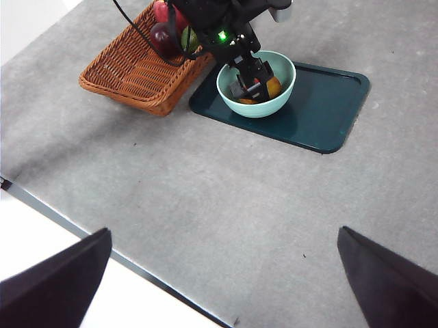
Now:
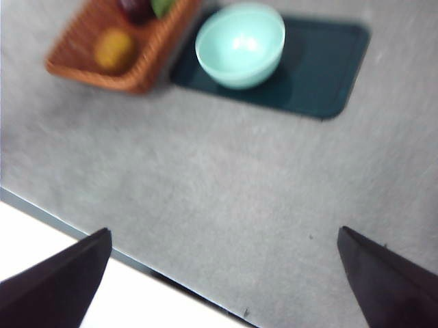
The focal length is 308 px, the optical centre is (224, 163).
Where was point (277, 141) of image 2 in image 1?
[280, 167]
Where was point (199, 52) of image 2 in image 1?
[219, 83]
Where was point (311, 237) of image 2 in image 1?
[304, 256]
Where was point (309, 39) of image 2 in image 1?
[316, 85]
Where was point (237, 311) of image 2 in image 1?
[228, 319]
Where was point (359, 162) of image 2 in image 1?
[353, 192]
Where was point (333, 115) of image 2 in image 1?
[332, 149]
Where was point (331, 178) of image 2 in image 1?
[327, 204]
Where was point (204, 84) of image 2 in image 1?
[219, 112]
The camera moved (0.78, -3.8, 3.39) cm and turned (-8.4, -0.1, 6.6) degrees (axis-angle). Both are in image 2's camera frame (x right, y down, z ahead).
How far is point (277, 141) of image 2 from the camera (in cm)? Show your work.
Match in image 1: (280, 167)
Lens distortion: small
Without the rotation = (280, 167) rotated by (8.4, 0.1, -6.6) degrees = (279, 115)
Disparity in y = 115 − 141 = -26 px
Pixels from centre = 115 − 163 = -48 px
Depth = (focal length × move down − pixels from centre × move ahead) / disparity = (308 × (-3.8) − (-48) × 3.39) / (-26) = (-1170.4 − (-162.72)) / (-26) = -1007.68 / (-26) = 38.8 cm
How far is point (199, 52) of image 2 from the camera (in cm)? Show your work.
Match in image 1: (219, 83)
Lens distortion: small
Without the rotation = (219, 83) rotated by (8.4, 0.1, -6.6) degrees = (207, 34)
Disparity in y = 34 − 52 = -18 px
Pixels from centre = 34 − 163 = -129 px
Depth = (focal length × move down − pixels from centre × move ahead) / disparity = (308 × (-3.8) − (-129) × 3.39) / (-18) = (-1170.4 − (-437.31)) / (-18) = -733.09 / (-18) = 40.7 cm
